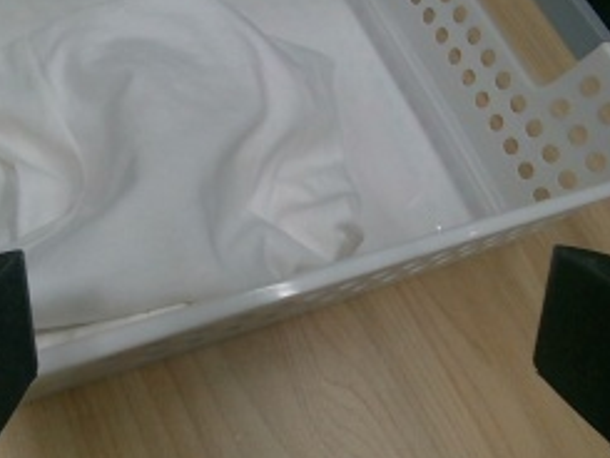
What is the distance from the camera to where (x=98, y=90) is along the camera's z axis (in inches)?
7.58

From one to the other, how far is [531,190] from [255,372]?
170mm

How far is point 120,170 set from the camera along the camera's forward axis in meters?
0.17

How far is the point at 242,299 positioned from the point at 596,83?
204mm

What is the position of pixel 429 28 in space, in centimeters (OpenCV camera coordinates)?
(6.9, -11.4, 31.9)

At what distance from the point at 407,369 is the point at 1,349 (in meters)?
0.19

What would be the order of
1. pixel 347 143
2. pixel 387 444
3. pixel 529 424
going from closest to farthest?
1. pixel 387 444
2. pixel 529 424
3. pixel 347 143

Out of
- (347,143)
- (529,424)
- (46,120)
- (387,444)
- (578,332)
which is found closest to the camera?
(578,332)

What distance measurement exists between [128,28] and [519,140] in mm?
199

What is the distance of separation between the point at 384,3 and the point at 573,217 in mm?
167

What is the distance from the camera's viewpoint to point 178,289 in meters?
0.16

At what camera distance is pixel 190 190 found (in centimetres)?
16.8

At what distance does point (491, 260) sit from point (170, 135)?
0.18m

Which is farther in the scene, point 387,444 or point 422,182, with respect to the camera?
point 422,182

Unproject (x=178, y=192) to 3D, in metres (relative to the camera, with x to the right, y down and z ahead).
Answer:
(-0.040, -0.011, 0.166)

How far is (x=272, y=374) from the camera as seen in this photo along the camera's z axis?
21.6 centimetres

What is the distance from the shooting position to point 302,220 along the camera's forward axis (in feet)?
0.66

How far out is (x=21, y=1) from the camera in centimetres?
24.6

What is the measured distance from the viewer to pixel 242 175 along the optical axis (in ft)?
0.63

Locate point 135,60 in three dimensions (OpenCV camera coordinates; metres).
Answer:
(-0.063, -0.063, 0.195)

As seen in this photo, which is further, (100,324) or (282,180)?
(282,180)

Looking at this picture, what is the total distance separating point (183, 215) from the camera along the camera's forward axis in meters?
0.16
